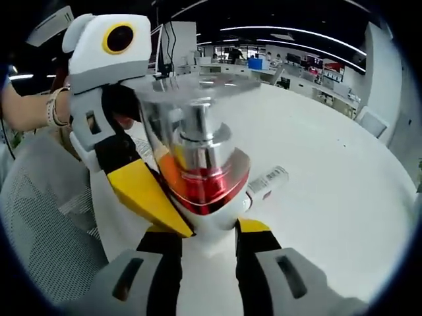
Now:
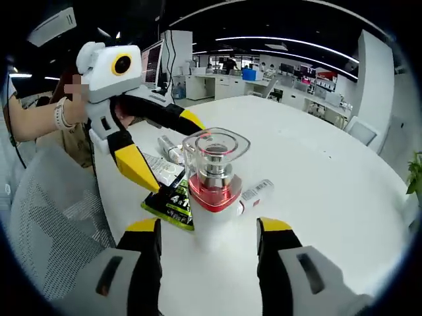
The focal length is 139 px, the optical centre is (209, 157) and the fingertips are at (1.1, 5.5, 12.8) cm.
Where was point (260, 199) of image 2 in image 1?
[271, 190]
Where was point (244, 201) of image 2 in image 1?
[252, 193]
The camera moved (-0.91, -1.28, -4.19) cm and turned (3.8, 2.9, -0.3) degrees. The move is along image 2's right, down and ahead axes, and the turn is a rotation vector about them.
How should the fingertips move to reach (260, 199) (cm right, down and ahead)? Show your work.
Same point in image 1: (271, 190)
Lens distortion: small
With the camera's turn undone = (271, 190) rotated by (-3.8, -2.9, 0.3) degrees = (264, 199)
Disparity in x = 264 − 260 = 4 px, too small to triangulate
Estimated depth ≈ 22.2 cm
Right of the camera ≈ 8.7 cm
Down from the camera ≈ 7.2 cm
From the fingertips = (right, down, depth) − fingertips = (8.7, 7.2, 22.2) − (1.1, 5.5, 12.8) = (7.6, 1.7, 9.4) cm
Would closing now pinch that exact spot? no
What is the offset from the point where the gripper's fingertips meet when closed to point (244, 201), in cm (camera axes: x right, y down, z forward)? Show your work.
Same point in image 1: (252, 193)
Lens distortion: small
With the camera's turn undone = (252, 193) rotated by (-3.8, -2.9, 0.3) degrees = (245, 203)
Disparity in y = 203 − 201 = 2 px, too small to triangulate
Estimated depth ≈ 20.9 cm
Right of the camera ≈ 5.6 cm
Down from the camera ≈ 7.0 cm
From the fingertips = (right, down, depth) − fingertips = (5.6, 7.0, 20.9) − (1.1, 5.5, 12.8) = (4.5, 1.5, 8.1) cm
Would closing now pinch that exact spot? no
